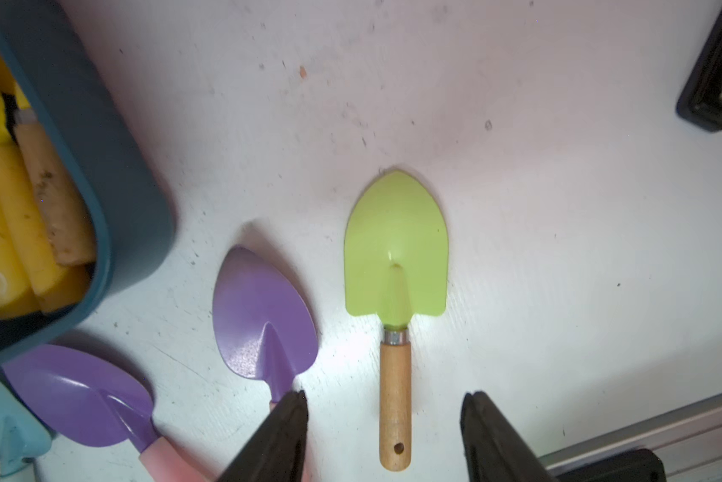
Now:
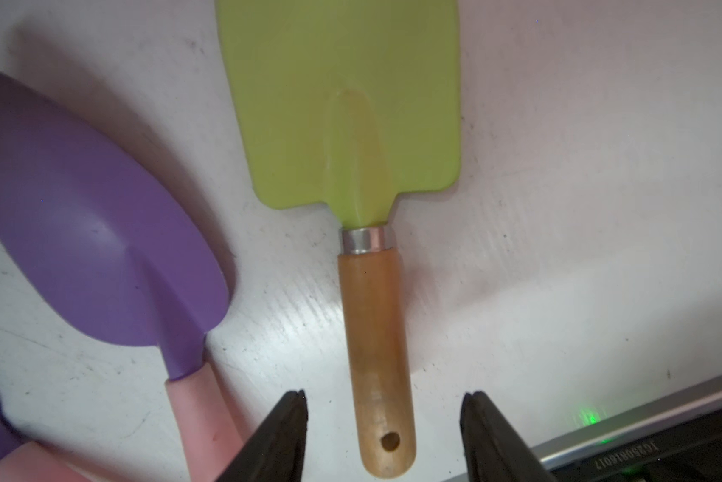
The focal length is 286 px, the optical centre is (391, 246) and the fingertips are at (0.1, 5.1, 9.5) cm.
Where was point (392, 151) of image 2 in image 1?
[414, 295]
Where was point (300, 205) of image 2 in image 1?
[365, 314]
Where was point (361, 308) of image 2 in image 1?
[391, 371]
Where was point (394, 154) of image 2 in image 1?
[414, 296]
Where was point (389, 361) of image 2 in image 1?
[403, 401]
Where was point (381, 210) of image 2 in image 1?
[405, 321]
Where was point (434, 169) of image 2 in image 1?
[433, 305]
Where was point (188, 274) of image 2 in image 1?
[296, 341]
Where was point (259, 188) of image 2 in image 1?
[348, 305]
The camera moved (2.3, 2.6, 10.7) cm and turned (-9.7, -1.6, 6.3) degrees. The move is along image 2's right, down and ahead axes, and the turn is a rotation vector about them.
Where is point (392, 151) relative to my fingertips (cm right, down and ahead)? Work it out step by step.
In image 1: (414, 295)
Lens distortion: small, but non-square pixels can throw off triangulation
Depth ~ 9.7 cm
Right of the camera ~ 0.0 cm
Down from the camera ~ -3.0 cm
Offset = (right, down, depth) - fingertips = (0.0, -3.0, 9.7) - (0.1, 5.1, 9.5) = (-0.1, -8.1, 0.2) cm
Is that point where the fingertips would close? no
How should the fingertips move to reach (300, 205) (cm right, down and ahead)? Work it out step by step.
In image 1: (365, 314)
Lens distortion: small
With the camera's turn undone = (365, 314) rotated by (9.7, 1.6, -6.3) degrees = (378, 266)
Disparity in x = 378 - 300 = 78 px
Pixels from centre = 378 - 391 = -13 px
Depth = (focal length * move right - pixels from centre * move ahead) / disparity = (286 * 2.3 - (-13) * 10.7) / 78 = (657.8 - (-139.1)) / 78 = 796.9 / 78 = 10.2 cm
Right of the camera = (x - centre x) * depth / focal length = (300 - 391) * 10.2 / 286 = -3.2 cm
Down from the camera = (y - centre y) * depth / focal length = (205 - 246) * 10.2 / 286 = -1.5 cm
Offset = (right, down, depth) - fingertips = (-3.2, -1.5, 10.2) - (0.1, 5.1, 9.5) = (-3.3, -6.6, 0.7) cm
Is that point where the fingertips would close? no
